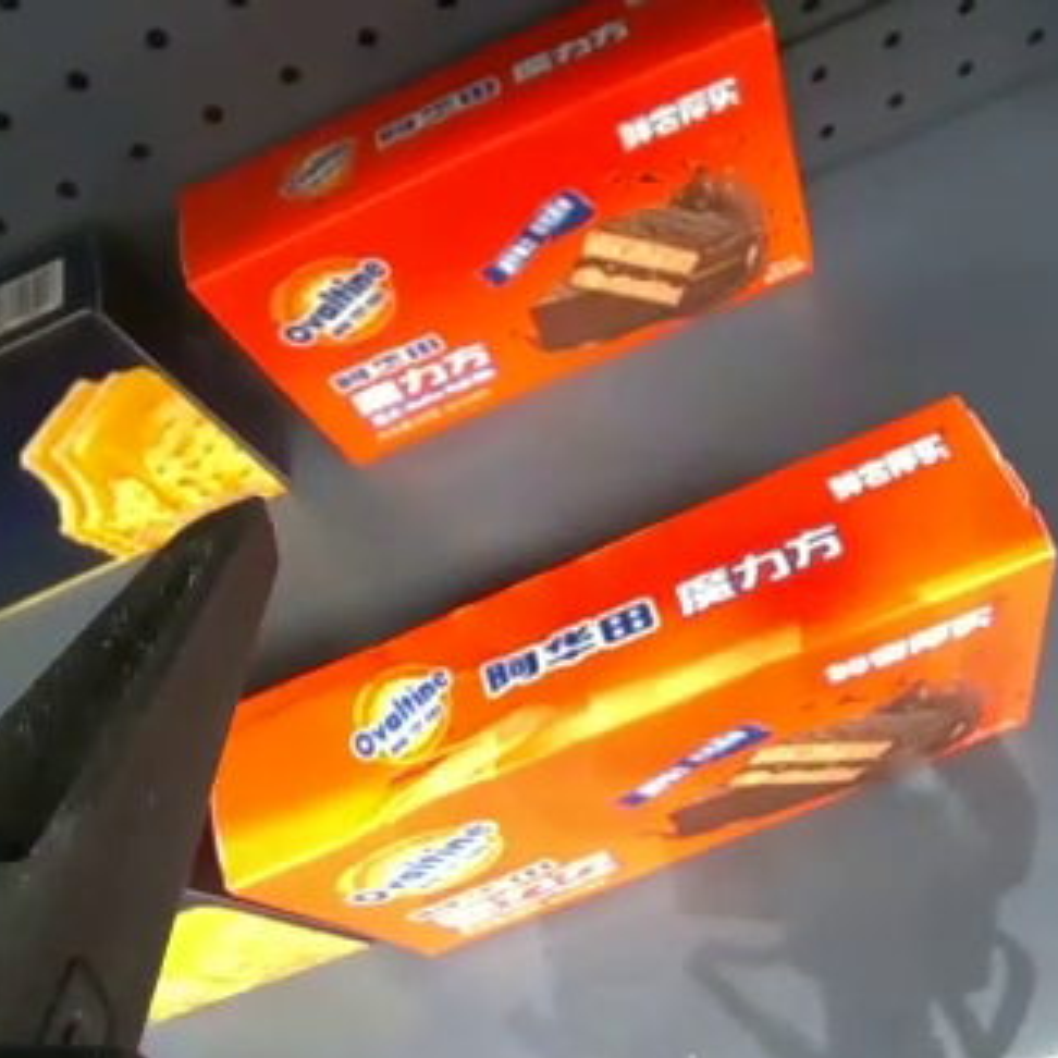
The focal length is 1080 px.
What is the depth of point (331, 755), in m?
0.22
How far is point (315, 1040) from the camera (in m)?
0.30
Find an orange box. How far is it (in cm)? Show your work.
Position in the image: (550, 200)
Edges: (239, 339), (783, 100)
Size in the image = √((783 − 239)² + (339 − 100)²) = 594 px
True size ≈ 17.5 cm
Distance = focal length × true size / size in the image = 1080 × 17.5 / 594 = 31.8 cm
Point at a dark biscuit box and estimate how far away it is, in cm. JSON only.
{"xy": [4, 442], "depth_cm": 33.2}
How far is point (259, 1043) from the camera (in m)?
0.31
